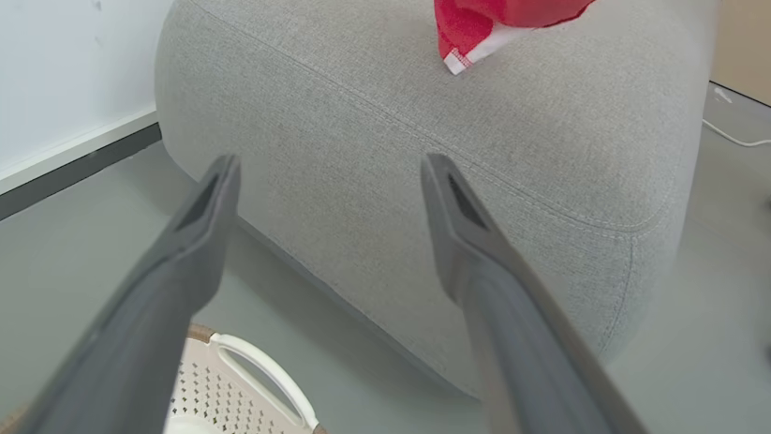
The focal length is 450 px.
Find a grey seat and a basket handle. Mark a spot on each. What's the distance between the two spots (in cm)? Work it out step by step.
Grey seat: at (309, 84), depth ≈ 41.6 cm
Basket handle: at (242, 350), depth ≈ 37.4 cm
Difference in the image plane ≈ 23.4 cm
Depth difference = 41.6 − 37.4 = 4.2 cm
Straight-line distance = √(difference in the image plane² + depth difference²) = √(23.4² + 4.2²) = 23.8 cm
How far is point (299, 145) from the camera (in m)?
0.43
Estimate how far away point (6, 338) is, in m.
0.49
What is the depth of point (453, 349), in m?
0.41
